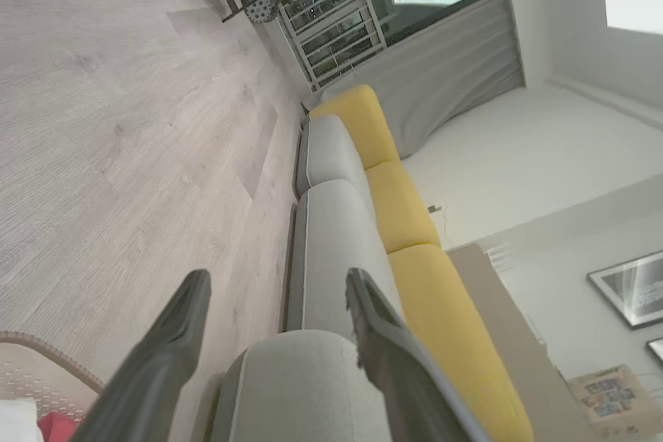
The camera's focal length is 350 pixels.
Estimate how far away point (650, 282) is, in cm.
178.7
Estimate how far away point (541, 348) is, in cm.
153.6
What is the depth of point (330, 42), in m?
3.50
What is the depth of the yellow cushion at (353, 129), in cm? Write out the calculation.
Actual size ≈ 64.8 cm
Opposite edges: (338, 96), (371, 167)
Size in pixels = sqrt((371 - 338)^2 + (167 - 96)^2) = 78 px
Distance from the camera = focal length * actual size / size in pixels = 350 * 64.8 / 78 = 290.8 cm
